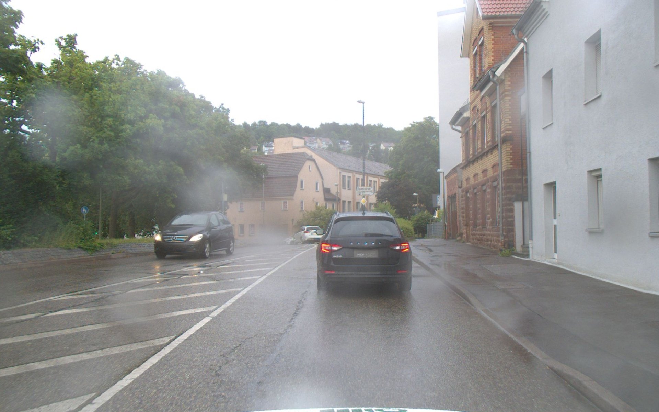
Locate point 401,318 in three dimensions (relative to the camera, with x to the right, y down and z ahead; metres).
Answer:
(1.01, 1.67, 8.37)

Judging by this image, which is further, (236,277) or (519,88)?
(519,88)

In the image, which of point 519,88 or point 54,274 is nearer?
point 54,274

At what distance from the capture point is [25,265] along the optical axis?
47.4 feet

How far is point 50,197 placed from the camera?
17.1 m

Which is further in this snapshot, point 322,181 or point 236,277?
point 322,181

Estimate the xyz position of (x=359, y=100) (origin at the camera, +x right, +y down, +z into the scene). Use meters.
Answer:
(1.98, -7.95, 45.05)

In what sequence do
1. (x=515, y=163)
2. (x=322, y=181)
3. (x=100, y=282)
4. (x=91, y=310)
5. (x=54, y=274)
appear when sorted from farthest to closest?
(x=322, y=181) > (x=515, y=163) > (x=54, y=274) > (x=100, y=282) > (x=91, y=310)

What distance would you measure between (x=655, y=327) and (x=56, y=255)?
50.3ft

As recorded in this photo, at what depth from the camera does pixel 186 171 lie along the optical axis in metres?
29.0

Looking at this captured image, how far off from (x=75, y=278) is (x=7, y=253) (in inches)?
149

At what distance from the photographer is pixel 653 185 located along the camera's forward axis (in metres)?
9.01

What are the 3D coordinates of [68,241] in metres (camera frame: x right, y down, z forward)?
(-8.52, 1.20, 17.72)

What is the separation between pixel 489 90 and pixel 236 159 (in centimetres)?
3171

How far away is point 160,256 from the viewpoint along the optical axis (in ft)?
65.2

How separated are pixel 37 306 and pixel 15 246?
8133 mm

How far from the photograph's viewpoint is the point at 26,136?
53.1 feet

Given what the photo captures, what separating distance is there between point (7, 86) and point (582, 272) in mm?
17608

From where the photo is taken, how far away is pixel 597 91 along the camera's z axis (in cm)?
1156

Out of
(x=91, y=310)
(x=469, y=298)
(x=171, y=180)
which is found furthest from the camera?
(x=171, y=180)

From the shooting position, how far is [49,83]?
18333 millimetres

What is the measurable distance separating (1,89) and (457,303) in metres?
15.4

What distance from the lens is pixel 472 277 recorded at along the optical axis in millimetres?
11841
